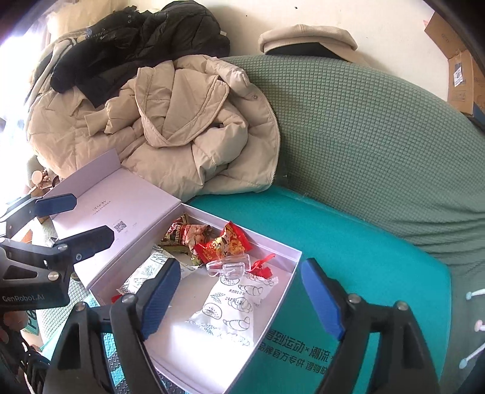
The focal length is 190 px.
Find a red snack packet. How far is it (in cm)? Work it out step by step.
Position in the image: (233, 242)
Endpoints: (202, 260), (244, 233)
Size in the image = √((244 - 202)² + (260 - 233)²) = 50 px
Actual size ≈ 7.7 cm
Depth = focal length × actual size / size in the image = 190 × 7.7 / 50 = 29.3 cm
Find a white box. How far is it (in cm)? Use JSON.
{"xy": [201, 363], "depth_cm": 17.3}
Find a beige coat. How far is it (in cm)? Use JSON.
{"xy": [189, 125], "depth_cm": 38.3}
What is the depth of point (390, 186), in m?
0.29
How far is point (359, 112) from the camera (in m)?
0.26
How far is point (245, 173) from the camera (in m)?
0.40
